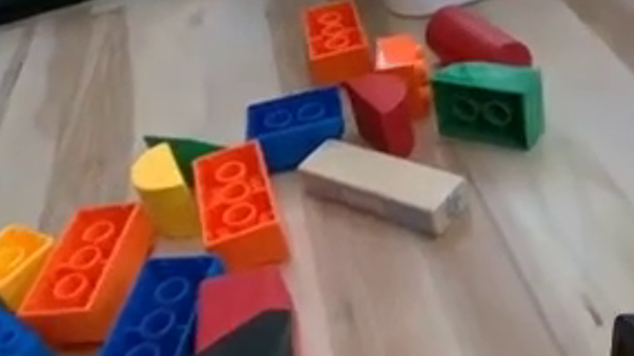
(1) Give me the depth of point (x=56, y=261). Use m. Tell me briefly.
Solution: Point (x=56, y=261) is at a depth of 0.315 m.
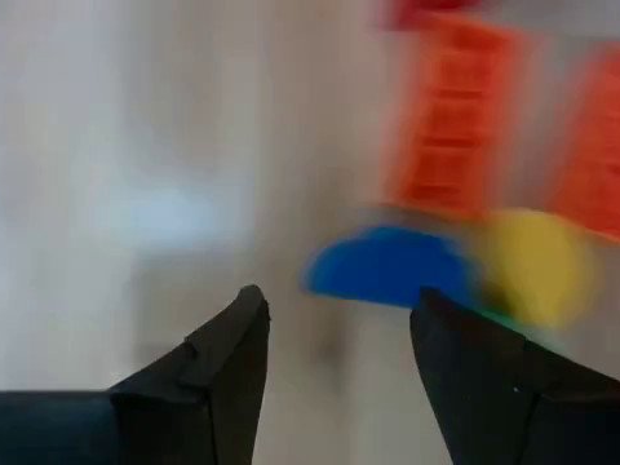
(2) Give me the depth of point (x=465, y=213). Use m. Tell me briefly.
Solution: Point (x=465, y=213) is at a depth of 0.138 m.
